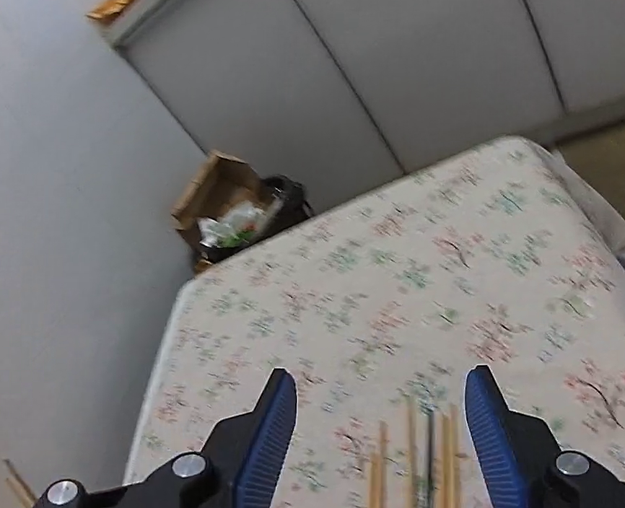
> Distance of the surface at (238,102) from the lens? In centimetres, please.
96.3 centimetres.
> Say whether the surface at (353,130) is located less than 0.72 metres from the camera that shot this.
No.
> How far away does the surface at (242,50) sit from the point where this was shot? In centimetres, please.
87.5 centimetres.
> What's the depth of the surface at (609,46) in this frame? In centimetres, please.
70.3 centimetres.
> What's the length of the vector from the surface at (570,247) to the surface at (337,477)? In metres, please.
0.289 metres.
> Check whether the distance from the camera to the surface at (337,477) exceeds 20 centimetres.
Yes.
